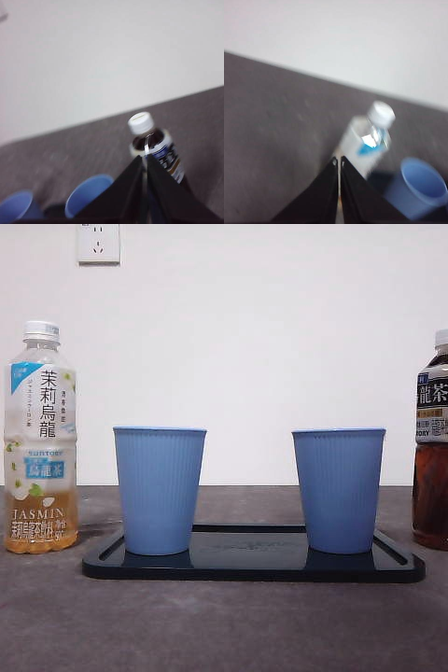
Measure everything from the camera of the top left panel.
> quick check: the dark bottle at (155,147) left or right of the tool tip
right
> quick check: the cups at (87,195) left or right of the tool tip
left
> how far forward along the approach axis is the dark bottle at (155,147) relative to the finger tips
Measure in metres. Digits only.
0.135
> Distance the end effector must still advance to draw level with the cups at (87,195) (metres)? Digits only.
0.193
